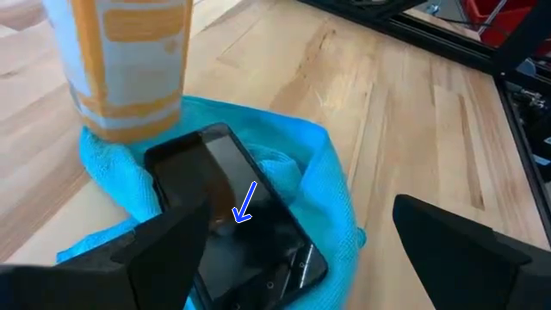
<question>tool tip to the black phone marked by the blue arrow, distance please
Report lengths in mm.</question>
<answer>88</answer>
